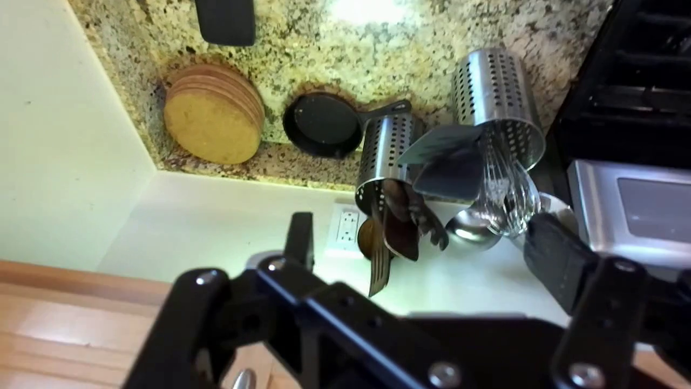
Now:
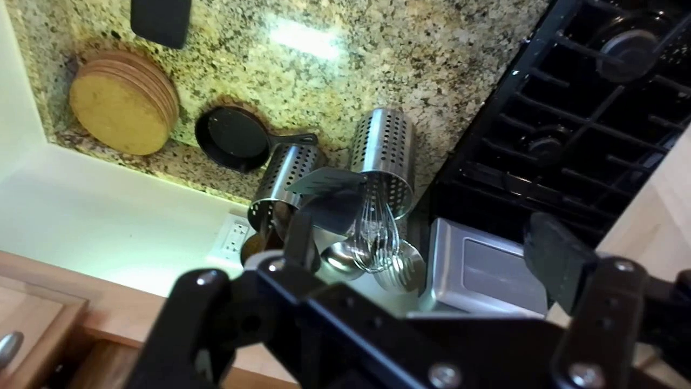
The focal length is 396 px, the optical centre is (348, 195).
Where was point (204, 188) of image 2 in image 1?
[305, 182]
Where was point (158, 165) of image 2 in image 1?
[257, 169]
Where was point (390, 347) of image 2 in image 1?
on the gripper
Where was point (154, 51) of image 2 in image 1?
[228, 55]
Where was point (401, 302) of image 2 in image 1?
hidden
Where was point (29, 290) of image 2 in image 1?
hidden
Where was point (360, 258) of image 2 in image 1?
[495, 223]
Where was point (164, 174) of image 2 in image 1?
[264, 177]
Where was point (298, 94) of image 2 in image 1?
[380, 60]
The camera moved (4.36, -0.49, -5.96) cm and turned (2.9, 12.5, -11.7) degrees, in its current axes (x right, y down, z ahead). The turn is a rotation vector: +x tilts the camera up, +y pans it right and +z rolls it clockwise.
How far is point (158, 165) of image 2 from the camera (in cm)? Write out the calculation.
Match in image 1: (257, 169)
Lens distortion: small
Without the rotation = (257, 169) rotated by (-2.9, -12.5, 11.7) degrees = (167, 159)
Shift in x = 167 - 158 = 9 px, too small to triangulate
Estimated depth ~ 81.6 cm
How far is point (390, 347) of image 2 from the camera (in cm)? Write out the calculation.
Match in image 1: it moves with the camera, so can't triangulate
Estimated depth ~ 7.6 cm
